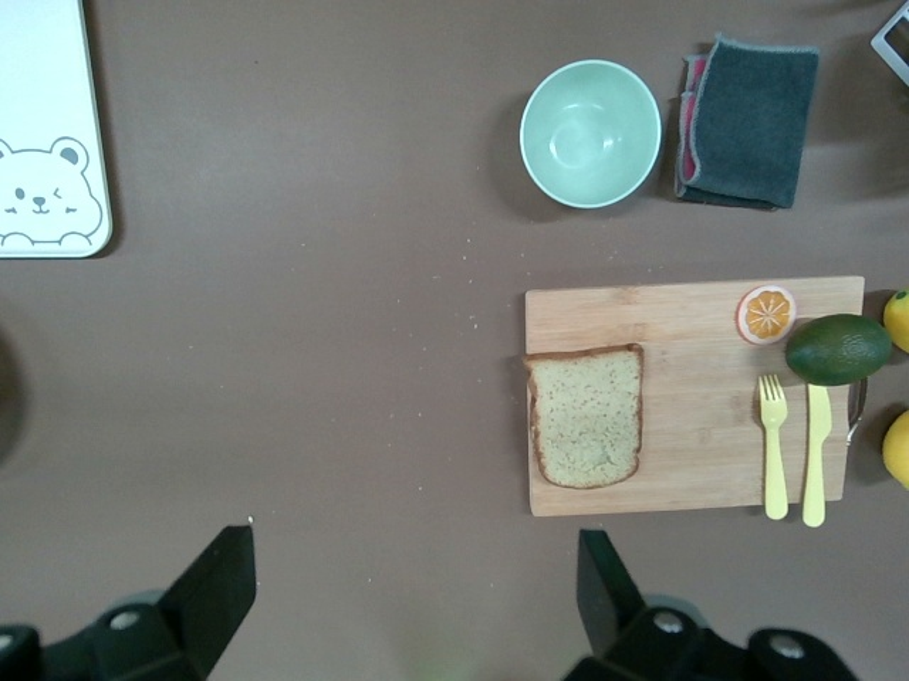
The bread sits 52.9 cm from the camera.
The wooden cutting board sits 55.9 cm from the camera.
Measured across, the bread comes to 10.8 cm.
